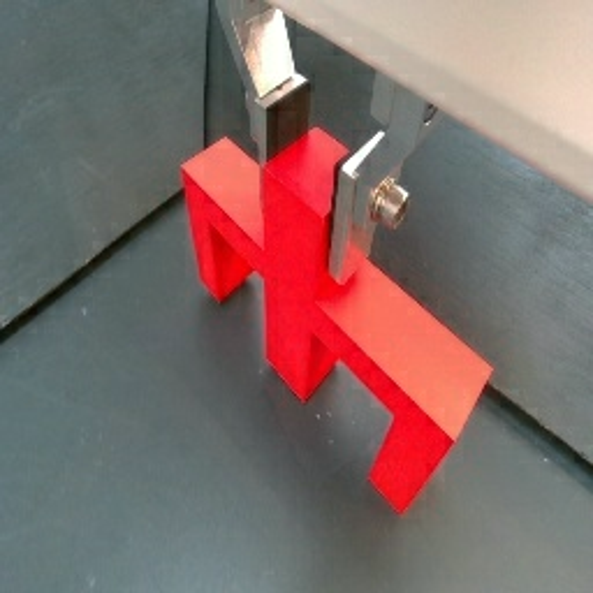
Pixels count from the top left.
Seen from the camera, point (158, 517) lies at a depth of 17.1 centimetres.
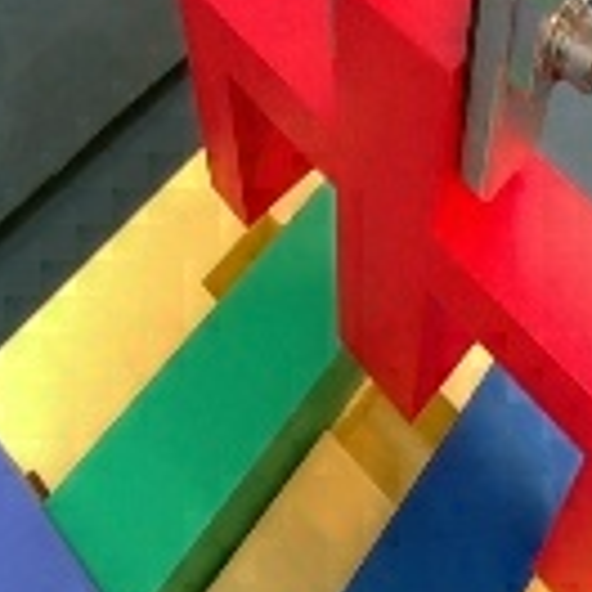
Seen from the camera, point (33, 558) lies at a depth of 18.3 centimetres.
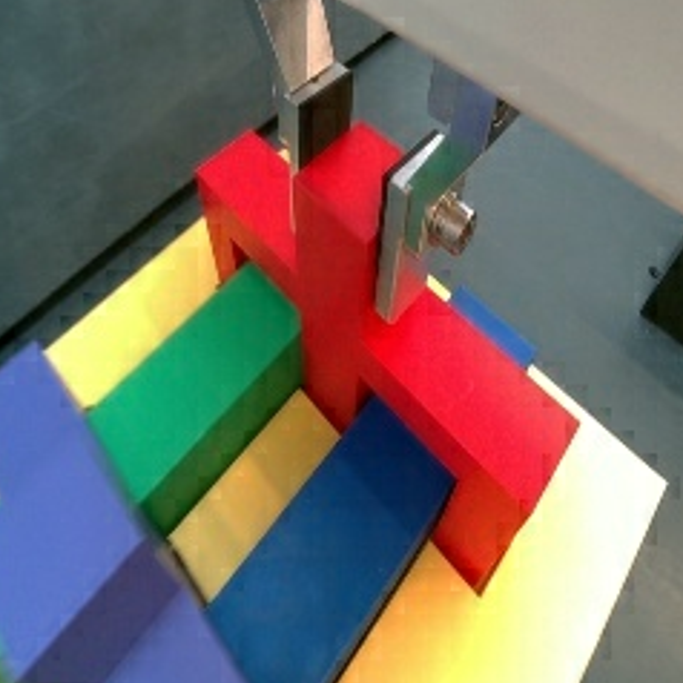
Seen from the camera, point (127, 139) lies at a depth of 30.0 centimetres.
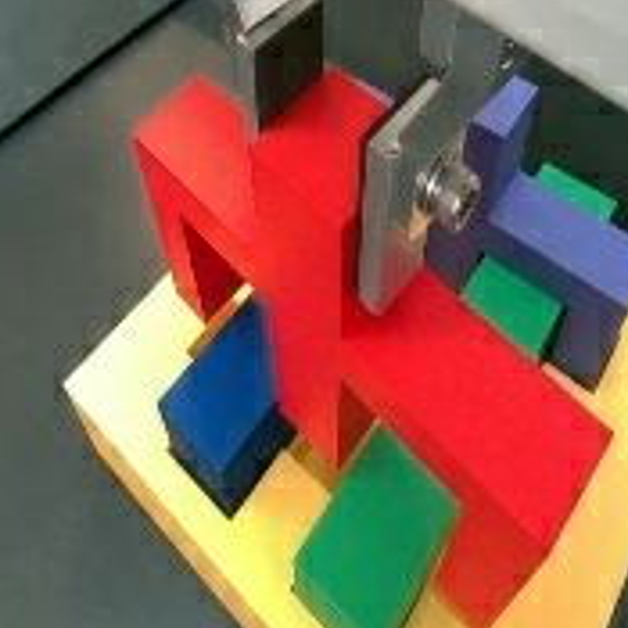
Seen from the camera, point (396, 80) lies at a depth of 43.3 centimetres.
